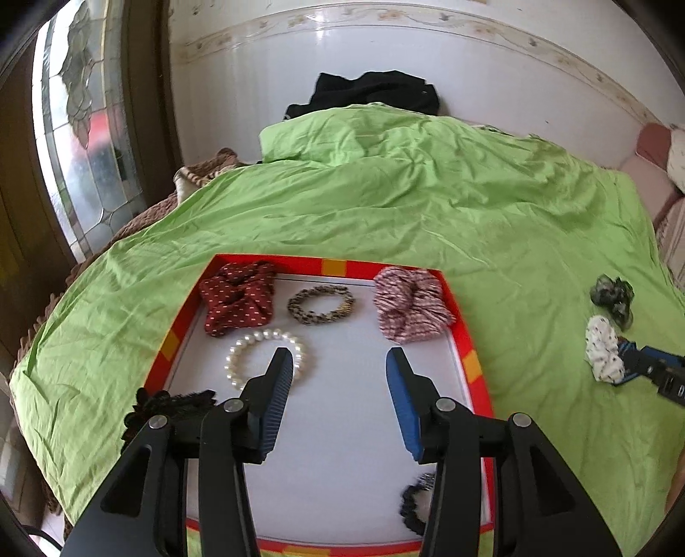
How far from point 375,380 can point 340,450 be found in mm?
66

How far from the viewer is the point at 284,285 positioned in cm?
28.5

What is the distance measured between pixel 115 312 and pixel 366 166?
1.567ft

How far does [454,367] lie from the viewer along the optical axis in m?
0.218

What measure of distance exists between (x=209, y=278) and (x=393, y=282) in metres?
0.195

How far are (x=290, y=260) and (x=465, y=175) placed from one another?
1.345 ft

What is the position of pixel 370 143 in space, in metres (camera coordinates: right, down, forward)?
(0.065, -0.314, 0.518)

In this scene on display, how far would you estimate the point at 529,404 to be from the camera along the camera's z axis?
18.4 centimetres

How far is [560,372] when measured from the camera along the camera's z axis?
0.669 ft

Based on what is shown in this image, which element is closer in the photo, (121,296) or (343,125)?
(121,296)

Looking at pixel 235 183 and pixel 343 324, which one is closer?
pixel 343 324

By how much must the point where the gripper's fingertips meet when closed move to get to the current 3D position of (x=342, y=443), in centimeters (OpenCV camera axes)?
(0.2, 7.8, 3.5)

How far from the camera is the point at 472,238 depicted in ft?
1.287

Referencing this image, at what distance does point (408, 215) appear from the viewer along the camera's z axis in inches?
17.56

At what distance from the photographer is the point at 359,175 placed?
459mm

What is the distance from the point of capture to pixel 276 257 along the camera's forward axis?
0.285 meters

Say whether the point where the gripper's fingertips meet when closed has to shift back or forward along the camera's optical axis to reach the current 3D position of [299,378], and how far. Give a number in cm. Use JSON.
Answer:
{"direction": "forward", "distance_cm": 7.4}

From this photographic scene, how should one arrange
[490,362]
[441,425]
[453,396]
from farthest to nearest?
[490,362]
[453,396]
[441,425]

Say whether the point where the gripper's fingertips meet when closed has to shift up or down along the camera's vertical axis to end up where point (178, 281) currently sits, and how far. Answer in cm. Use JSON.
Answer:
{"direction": "up", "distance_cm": 4.1}

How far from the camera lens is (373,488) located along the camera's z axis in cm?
14.0

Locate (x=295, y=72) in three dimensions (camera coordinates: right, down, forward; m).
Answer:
(-0.151, -0.714, 0.656)

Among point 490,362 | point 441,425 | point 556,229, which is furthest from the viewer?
point 556,229

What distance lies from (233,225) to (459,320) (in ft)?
1.199

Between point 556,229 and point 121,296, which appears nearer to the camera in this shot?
point 121,296

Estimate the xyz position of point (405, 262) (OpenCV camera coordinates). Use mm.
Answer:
(86, -32, 343)

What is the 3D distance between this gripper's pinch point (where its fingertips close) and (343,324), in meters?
0.121

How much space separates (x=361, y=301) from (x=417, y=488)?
0.618 feet
